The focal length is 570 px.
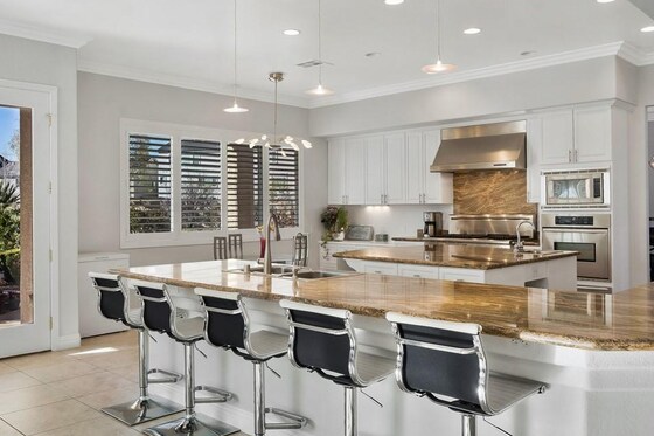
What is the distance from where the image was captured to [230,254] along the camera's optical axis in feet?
23.0

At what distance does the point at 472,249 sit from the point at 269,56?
2.86 metres

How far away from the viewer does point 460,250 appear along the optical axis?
5441mm

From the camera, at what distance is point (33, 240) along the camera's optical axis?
5.12 metres

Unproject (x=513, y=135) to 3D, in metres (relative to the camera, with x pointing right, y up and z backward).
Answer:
(2.15, 0.96, -6.59)

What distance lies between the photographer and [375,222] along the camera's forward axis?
28.0 ft

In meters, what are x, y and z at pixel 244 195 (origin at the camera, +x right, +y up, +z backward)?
(-1.10, 0.30, -7.57)

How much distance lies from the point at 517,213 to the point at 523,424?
508cm

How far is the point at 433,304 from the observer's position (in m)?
2.55

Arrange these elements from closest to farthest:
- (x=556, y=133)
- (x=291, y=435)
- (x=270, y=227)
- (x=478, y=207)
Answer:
1. (x=291, y=435)
2. (x=270, y=227)
3. (x=556, y=133)
4. (x=478, y=207)

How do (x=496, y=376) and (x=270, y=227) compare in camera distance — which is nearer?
(x=496, y=376)

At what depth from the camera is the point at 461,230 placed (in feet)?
24.5

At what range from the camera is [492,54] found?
5866 mm

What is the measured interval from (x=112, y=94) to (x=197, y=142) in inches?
47.2

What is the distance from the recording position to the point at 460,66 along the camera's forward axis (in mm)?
6320

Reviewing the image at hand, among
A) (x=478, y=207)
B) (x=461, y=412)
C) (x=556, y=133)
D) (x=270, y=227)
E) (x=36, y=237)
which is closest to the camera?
(x=461, y=412)

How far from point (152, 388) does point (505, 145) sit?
15.2ft

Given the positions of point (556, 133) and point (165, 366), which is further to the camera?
point (556, 133)

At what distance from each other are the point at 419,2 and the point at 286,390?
10.1 ft

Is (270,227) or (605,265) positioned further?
(605,265)

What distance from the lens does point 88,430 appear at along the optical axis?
347cm

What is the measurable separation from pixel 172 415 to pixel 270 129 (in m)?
4.90

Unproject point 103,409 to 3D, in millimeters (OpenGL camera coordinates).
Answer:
(-1503, -1286, -3810)
